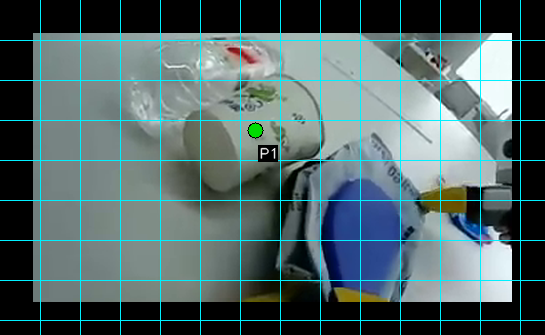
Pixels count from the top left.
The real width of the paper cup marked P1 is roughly 52 mm.
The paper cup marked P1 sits 159 mm from the camera.
